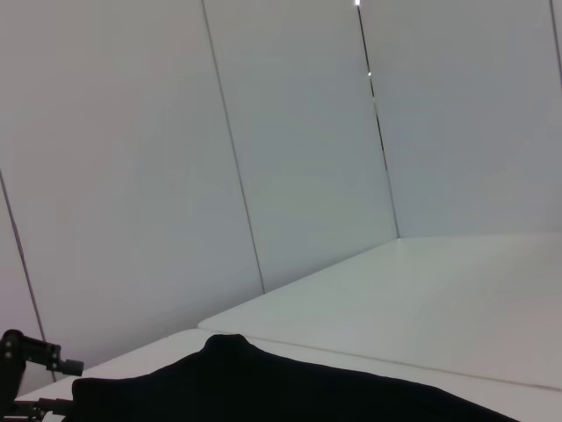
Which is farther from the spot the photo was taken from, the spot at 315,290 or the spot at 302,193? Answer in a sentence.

The farther one is the spot at 302,193.

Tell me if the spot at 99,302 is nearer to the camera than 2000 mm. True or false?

True

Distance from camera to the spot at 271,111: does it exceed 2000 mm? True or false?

False

